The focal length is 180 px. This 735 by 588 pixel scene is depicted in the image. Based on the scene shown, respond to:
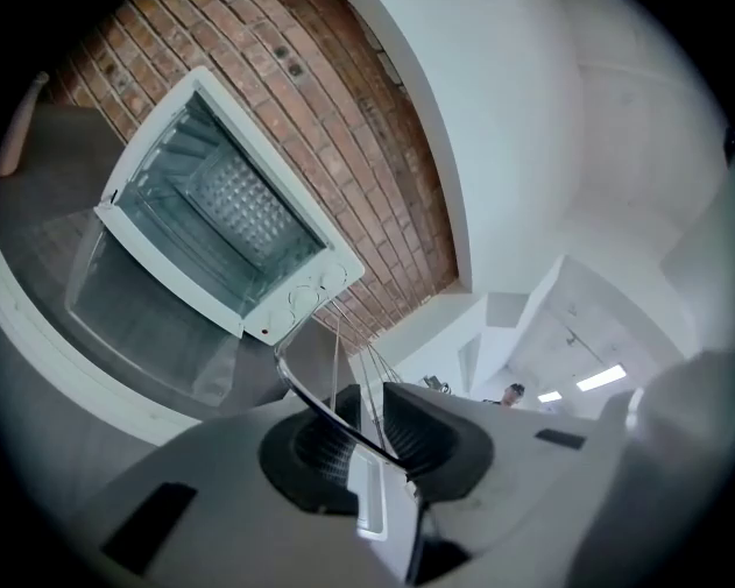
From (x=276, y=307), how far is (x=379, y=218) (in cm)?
44.7

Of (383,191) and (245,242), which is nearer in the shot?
(245,242)

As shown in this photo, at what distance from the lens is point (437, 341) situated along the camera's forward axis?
86.3 centimetres

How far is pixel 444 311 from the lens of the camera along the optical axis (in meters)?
0.876

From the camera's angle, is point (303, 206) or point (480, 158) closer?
point (303, 206)

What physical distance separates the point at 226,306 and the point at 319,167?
41.6 cm

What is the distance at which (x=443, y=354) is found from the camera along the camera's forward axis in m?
1.001

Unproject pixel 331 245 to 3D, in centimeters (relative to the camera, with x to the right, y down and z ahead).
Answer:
(-5.7, -7.8, 27.2)

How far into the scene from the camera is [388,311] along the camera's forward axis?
0.871m

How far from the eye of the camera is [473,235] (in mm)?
598

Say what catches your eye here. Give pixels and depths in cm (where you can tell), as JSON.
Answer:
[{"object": "brick wall", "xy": [380, 170], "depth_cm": 47.8}, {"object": "white toaster oven", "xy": [227, 218], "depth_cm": 37.3}, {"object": "person", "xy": [514, 392]}, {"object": "dark counter", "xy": [64, 158]}, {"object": "wire rack", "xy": [305, 390]}]

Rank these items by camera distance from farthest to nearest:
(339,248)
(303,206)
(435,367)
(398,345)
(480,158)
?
(435,367)
(398,345)
(480,158)
(339,248)
(303,206)

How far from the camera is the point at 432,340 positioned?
32.75 inches

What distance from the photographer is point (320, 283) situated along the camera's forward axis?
296 millimetres

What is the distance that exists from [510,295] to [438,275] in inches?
15.53

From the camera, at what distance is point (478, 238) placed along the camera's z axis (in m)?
0.615

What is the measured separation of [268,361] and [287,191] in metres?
0.320

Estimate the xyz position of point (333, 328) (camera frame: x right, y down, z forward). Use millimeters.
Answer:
(-155, 160, 786)
